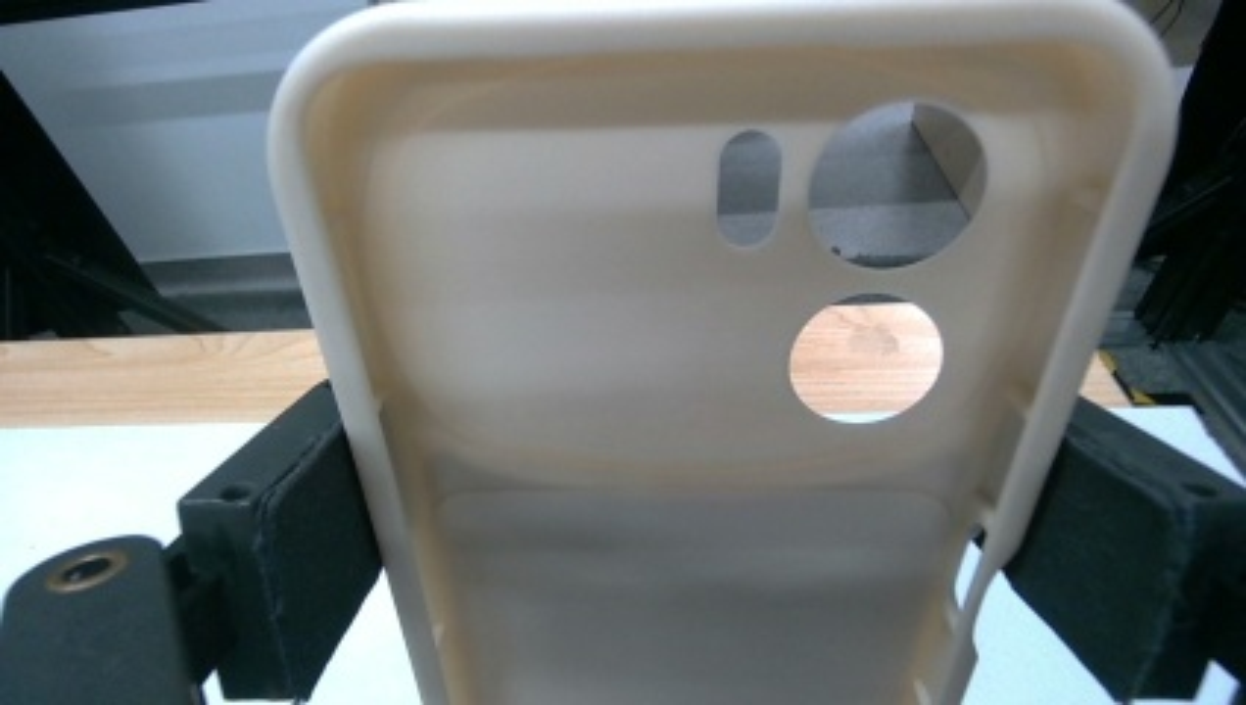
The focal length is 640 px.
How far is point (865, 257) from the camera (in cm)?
139.7
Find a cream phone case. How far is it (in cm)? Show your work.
Position in the image: (706, 365)
Edges: (324, 352), (1091, 352)
Size in pixels = 1091 − 324 = 767 px
Physical size ≈ 7.8 cm
Depth = focal length × physical size / size in pixels = 640 × 7.8 / 767 = 6.5 cm
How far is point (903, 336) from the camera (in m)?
0.33
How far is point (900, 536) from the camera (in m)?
0.08
